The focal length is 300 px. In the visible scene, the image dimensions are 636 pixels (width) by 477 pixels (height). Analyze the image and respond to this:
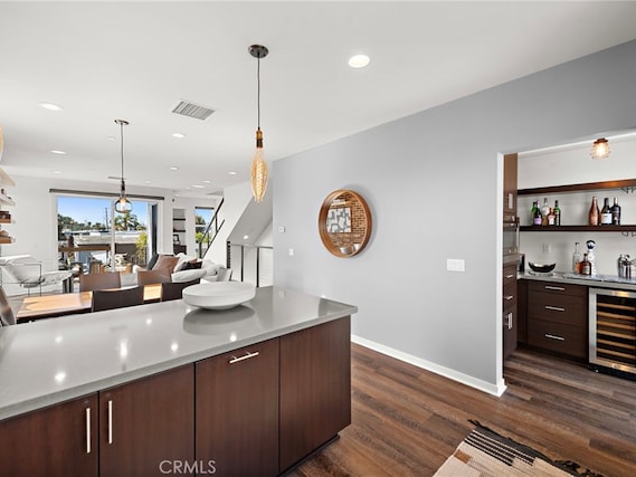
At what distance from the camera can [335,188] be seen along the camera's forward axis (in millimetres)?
3943

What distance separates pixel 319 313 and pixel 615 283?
3.01 m

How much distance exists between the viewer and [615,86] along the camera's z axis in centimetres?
201

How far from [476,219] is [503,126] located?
0.78 m

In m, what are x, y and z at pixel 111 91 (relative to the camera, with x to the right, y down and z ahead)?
(-1.73, -1.24, 2.49)

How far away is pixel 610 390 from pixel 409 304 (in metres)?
1.76

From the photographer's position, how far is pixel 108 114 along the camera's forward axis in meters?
2.99

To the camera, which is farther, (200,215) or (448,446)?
(200,215)

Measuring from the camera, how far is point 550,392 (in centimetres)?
258

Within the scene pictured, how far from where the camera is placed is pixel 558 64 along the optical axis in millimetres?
2211

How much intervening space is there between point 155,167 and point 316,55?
4596 millimetres

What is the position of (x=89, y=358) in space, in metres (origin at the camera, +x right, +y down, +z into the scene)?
(-0.91, 0.48, 1.19)

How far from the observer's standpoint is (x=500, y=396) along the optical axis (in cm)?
254

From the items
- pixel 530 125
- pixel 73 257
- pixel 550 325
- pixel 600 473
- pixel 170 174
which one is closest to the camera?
pixel 600 473

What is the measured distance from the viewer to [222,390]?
138 cm

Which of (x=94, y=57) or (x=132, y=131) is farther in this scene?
(x=132, y=131)

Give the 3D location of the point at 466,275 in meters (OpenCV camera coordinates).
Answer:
(1.34, 0.33, 2.74)

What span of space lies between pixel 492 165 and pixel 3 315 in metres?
3.92

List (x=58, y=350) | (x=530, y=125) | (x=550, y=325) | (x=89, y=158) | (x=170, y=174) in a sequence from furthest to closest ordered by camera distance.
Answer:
1. (x=170, y=174)
2. (x=89, y=158)
3. (x=550, y=325)
4. (x=530, y=125)
5. (x=58, y=350)

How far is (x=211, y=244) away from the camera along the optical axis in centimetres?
842

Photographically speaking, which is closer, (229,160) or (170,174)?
(229,160)

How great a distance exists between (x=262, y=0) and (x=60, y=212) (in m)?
8.30

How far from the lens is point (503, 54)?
206cm
